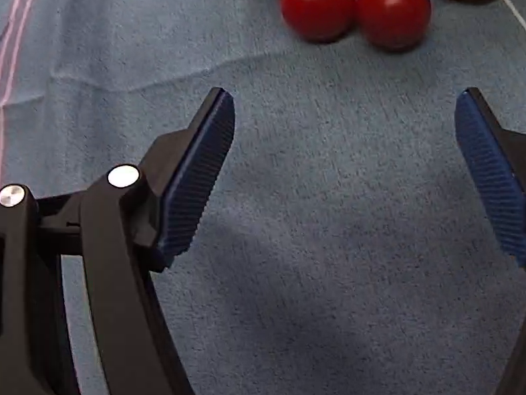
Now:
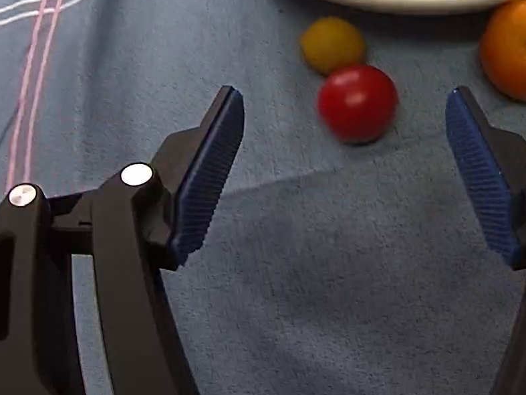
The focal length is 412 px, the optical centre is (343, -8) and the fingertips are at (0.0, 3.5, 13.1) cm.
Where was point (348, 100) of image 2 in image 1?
out of view
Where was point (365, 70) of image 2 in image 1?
out of view
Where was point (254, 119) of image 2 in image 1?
[215, 14]
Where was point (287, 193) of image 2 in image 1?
[238, 73]
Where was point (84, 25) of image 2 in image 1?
out of view
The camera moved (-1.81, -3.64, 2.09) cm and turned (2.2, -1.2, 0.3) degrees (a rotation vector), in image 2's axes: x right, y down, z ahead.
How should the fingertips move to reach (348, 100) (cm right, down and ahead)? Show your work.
In image 1: out of view, so can't triangulate
Depth ≈ 14.6 cm
Right of the camera = (x - centre x) * depth / focal length = (348 - 343) * 14.6 / 412 = 0.2 cm
Down from the camera = (y - centre y) * depth / focal length = (100 - (-8)) * 14.6 / 412 = 3.8 cm
From the fingertips = (right, down, depth) - fingertips = (0.2, 3.8, 14.6) - (0.0, 3.5, 13.1) = (0.2, 0.3, 1.5) cm
If I closed now, would that point be between the fingertips? maybe
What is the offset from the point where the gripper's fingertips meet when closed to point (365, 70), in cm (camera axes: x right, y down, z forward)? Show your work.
In image 1: out of view, so can't triangulate
Depth ≈ 15.3 cm
Right of the camera = (x - centre x) * depth / focal length = (365 - 343) * 15.3 / 412 = 0.8 cm
Down from the camera = (y - centre y) * depth / focal length = (70 - (-8)) * 15.3 / 412 = 2.9 cm
From the fingertips = (right, down, depth) - fingertips = (0.8, 2.9, 15.3) - (0.0, 3.5, 13.1) = (0.8, -0.6, 2.2) cm
If I closed now, would that point be between the fingertips? no
